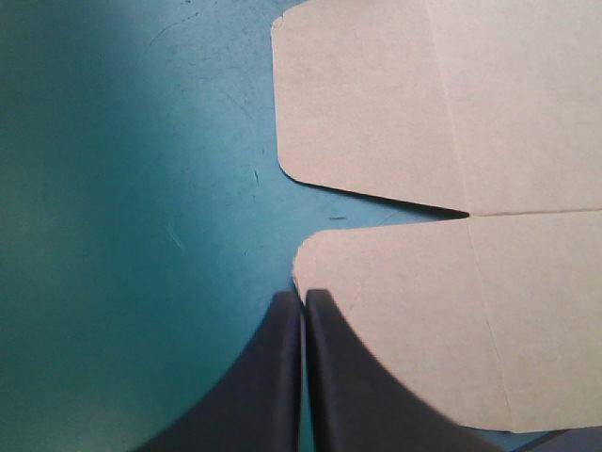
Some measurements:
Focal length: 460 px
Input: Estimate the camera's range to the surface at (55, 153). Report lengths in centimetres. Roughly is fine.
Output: Approximately 27 centimetres.
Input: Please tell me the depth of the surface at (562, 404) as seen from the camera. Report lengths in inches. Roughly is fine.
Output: Looks like 8 inches.
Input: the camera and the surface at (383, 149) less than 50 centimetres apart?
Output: Yes.
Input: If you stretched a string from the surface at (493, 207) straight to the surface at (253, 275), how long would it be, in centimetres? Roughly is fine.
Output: About 13 centimetres apart.
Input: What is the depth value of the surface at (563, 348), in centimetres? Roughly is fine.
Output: It's 22 centimetres away.
